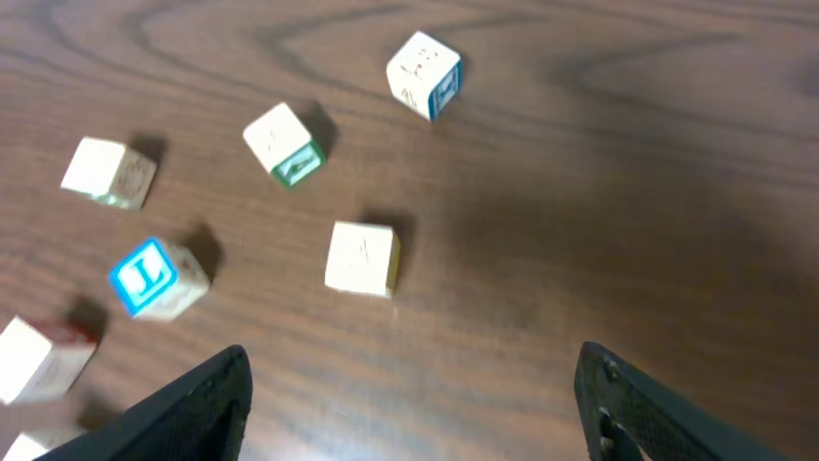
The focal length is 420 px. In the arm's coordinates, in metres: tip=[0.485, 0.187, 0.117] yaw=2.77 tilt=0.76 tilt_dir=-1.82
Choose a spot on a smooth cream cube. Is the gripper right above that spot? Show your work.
Smooth cream cube: pixel (365, 247)
Where the gripper would land: (435, 375)
Gap right in the picture ≈ -0.032 m
Gap up in the picture ≈ 0.060 m
Picture right, in the arm's axes = (cos(yaw), sin(yaw)) = (cos(2.77), sin(2.77)) = (-0.932, 0.363)
Picture up, in the arm's axes = (-sin(yaw), cos(yaw)) = (-0.363, -0.932)
Move = gap right × picture right + gap up × picture up = -0.032 × (-0.932, 0.363) + 0.060 × (-0.363, -0.932) = (0.008, -0.068) m
New position = tip + move = (0.485, 0.187) + (0.008, -0.068) = (0.493, 0.119) m
Distance to move = √(0.008² + (-0.068)²) = 0.068 m
Lined up (within 0.02 m)? 0.068 ≥ 0.02, so no
